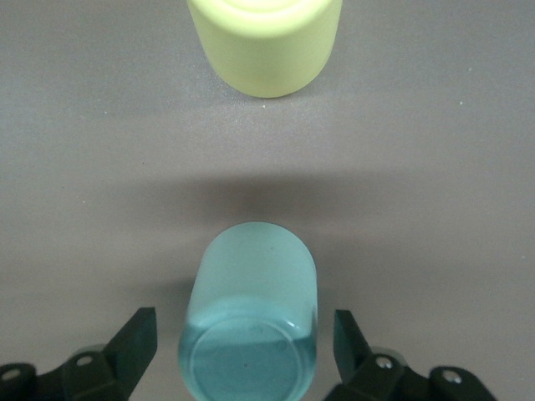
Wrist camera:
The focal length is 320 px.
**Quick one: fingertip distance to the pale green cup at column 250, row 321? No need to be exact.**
It's 5 centimeters.

